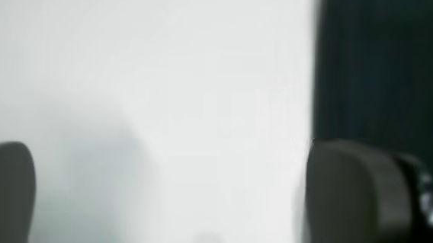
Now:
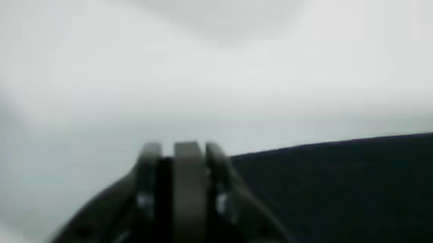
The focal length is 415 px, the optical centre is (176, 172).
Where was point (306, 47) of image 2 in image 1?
out of view
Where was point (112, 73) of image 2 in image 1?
out of view
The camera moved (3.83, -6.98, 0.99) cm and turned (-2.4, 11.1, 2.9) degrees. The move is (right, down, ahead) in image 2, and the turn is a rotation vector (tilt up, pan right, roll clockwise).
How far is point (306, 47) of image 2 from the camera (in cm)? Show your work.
Match in image 1: out of view, so can't triangulate
Estimated depth ~ 22.6 cm
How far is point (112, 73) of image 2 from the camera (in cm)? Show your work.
Match in image 1: out of view, so can't triangulate
Estimated depth ~ 21.7 cm
